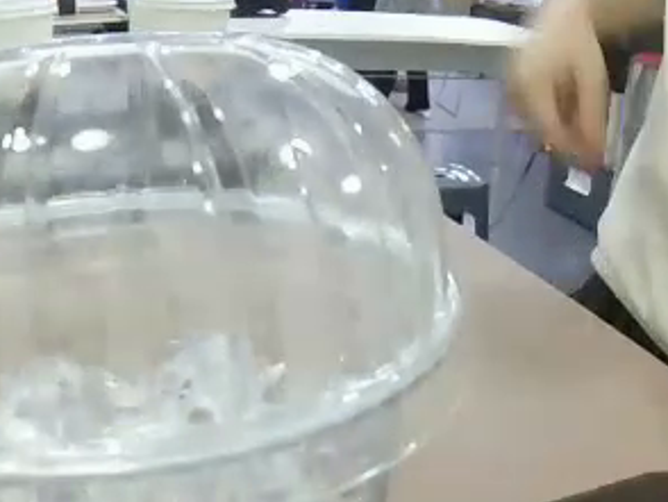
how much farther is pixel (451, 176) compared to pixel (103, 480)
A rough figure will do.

Approx. 250cm

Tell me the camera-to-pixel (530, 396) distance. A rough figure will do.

Approx. 43cm

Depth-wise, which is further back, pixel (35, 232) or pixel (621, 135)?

Pixel (621, 135)

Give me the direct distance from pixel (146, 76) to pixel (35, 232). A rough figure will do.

Approx. 2cm

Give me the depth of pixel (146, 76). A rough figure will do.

Approx. 9cm

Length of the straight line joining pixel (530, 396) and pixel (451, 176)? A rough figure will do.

Approx. 218cm

